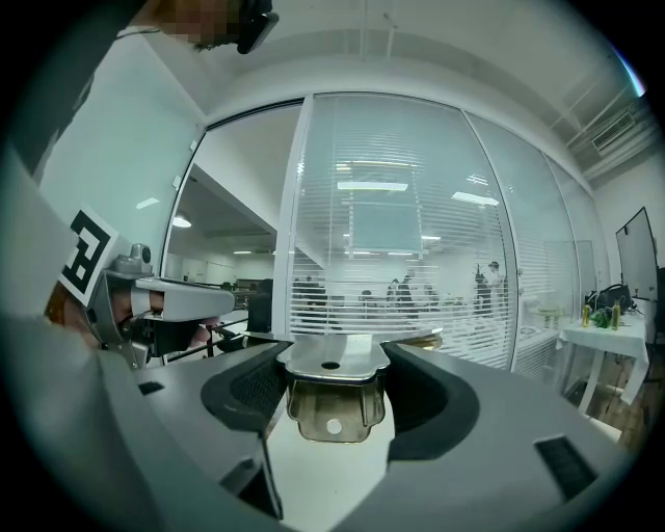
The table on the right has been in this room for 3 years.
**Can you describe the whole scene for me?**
A gripper holds a shiny piece in the foreground, with someone leaning in at the left beside a second device with a black and white marker. Behind them is a glass partition with blinds, and people can be seen in the room beyond. A table with a white cover stands off to the right.

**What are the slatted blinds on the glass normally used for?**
Blocking light and giving privacy

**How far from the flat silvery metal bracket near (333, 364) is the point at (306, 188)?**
It comes to 72.1 cm.

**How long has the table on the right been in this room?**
3 years

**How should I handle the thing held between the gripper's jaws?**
Grip it firmly by its flat faces and watch out for its thin edges.

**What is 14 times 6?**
84

